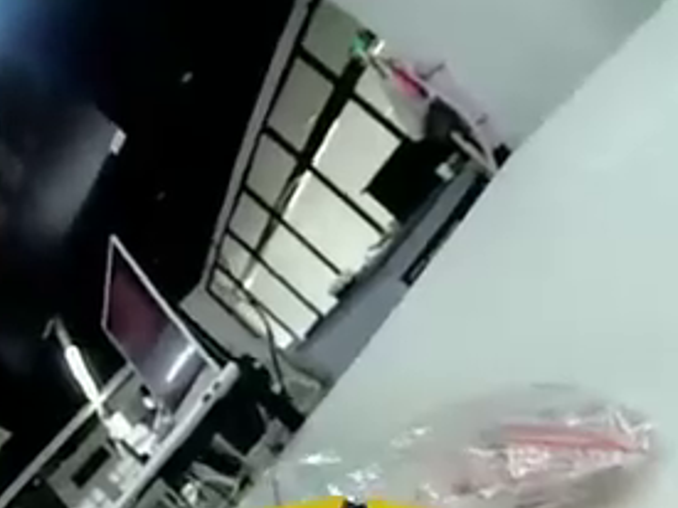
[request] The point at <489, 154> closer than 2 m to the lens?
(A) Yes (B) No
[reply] B
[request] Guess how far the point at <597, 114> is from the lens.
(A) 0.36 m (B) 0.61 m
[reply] B
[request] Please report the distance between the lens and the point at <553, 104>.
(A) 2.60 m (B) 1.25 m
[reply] A
